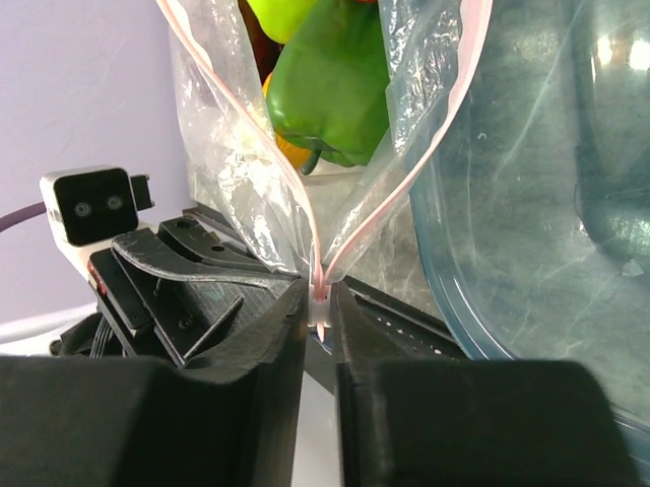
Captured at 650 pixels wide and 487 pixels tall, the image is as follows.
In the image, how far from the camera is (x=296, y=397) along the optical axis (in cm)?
11.7

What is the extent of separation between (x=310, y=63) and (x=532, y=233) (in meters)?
0.15

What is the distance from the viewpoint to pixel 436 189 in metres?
0.26

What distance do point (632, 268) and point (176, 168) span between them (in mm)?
704

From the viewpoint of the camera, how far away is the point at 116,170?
0.24 metres

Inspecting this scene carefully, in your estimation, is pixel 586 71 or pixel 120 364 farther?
pixel 586 71

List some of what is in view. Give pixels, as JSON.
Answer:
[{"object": "zipper", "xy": [453, 99]}]

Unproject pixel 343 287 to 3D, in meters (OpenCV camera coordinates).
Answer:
(0.004, 0.016, 0.135)

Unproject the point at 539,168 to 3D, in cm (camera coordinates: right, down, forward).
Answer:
(10.8, -3.8, 20.7)

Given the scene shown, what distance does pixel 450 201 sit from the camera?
0.26m

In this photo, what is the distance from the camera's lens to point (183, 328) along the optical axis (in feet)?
0.64

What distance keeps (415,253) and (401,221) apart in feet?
0.08

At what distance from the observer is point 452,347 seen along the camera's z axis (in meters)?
0.28

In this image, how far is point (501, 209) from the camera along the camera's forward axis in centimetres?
22.9

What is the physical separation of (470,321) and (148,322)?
15.3 cm

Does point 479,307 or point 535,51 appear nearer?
point 535,51

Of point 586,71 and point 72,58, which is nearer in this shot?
point 586,71

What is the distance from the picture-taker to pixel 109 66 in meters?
0.63
